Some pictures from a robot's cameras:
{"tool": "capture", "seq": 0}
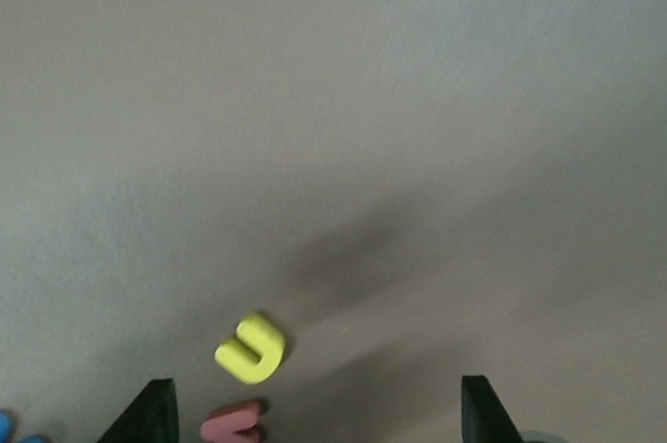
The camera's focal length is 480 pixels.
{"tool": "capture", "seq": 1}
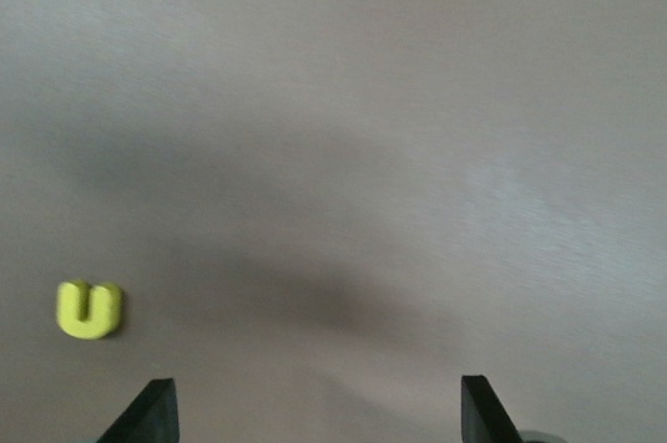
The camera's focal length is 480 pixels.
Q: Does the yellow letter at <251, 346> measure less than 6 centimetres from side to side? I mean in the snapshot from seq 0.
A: yes
